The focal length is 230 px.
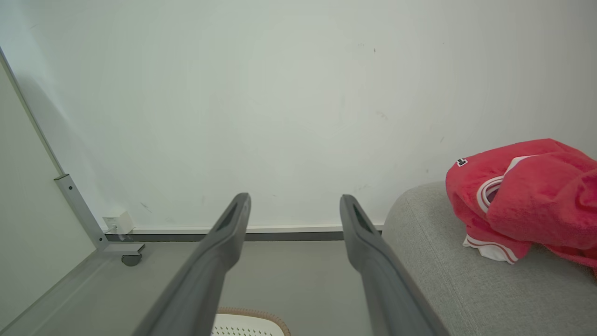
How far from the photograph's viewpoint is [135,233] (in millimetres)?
952

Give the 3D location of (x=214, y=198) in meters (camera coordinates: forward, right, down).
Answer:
(0.835, -0.303, 0.041)

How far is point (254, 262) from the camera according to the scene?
803mm

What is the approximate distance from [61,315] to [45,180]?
441mm

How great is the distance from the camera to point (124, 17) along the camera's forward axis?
60.2 cm

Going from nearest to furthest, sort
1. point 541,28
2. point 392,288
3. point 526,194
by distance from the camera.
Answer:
point 392,288 → point 526,194 → point 541,28

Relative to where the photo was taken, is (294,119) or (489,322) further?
(294,119)

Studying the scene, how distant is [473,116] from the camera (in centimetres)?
57.9

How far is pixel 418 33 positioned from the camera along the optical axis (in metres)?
0.518

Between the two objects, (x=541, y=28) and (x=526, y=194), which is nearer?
(x=526, y=194)

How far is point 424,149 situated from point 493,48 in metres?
0.274

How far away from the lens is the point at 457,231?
1.036ft

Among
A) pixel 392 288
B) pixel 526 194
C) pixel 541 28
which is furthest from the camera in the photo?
pixel 541 28

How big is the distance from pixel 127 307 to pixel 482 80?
1190 mm

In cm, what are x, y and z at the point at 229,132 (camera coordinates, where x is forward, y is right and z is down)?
(70.9, -20.9, -16.9)

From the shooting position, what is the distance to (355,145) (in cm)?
66.7

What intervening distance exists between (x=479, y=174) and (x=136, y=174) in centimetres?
100.1

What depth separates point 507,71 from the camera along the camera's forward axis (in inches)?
20.39

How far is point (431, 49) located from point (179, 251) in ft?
3.481

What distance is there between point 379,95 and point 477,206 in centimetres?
43.1

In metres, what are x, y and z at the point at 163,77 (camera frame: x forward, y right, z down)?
(0.664, -0.393, -0.324)

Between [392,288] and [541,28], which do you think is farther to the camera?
[541,28]

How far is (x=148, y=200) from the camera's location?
0.892 m
